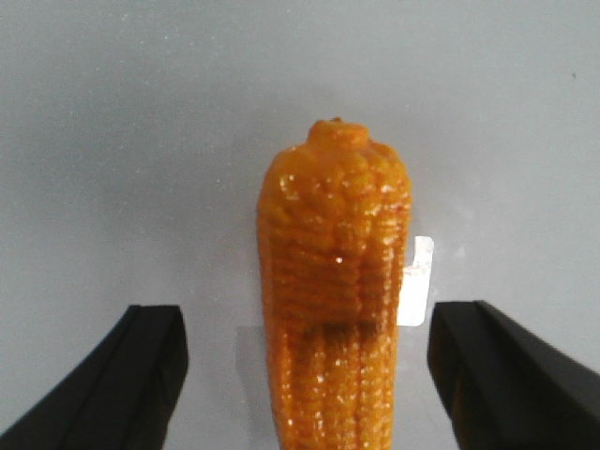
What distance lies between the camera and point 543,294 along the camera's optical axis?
17.7 centimetres

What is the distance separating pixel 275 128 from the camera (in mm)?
163

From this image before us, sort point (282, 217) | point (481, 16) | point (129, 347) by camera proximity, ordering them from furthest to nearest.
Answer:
point (481, 16) → point (282, 217) → point (129, 347)

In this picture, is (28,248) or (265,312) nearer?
(265,312)

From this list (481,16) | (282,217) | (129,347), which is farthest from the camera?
(481,16)

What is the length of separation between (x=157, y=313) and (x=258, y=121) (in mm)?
81

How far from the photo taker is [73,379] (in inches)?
3.30

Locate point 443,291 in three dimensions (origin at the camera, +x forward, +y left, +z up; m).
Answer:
(0.176, -0.056, -0.029)

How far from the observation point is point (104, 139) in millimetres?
164

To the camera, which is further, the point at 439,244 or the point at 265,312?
the point at 439,244

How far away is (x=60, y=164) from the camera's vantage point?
16.6 centimetres

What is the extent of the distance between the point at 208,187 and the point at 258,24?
0.059 metres

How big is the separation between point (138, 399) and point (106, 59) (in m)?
0.122

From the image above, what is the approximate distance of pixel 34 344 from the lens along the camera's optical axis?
0.180 meters

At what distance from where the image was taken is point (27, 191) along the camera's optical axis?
16.8 centimetres

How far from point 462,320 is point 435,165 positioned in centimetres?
7.7

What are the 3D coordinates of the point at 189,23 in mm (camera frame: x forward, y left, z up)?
(157, 36, 64)

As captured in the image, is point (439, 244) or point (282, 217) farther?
point (439, 244)

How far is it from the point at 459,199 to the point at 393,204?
0.184 ft

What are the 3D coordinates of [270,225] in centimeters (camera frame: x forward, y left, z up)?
(12.5, 0.7, -0.3)

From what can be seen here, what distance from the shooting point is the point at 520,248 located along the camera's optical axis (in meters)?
0.173

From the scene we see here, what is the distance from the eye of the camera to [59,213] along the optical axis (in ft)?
0.556
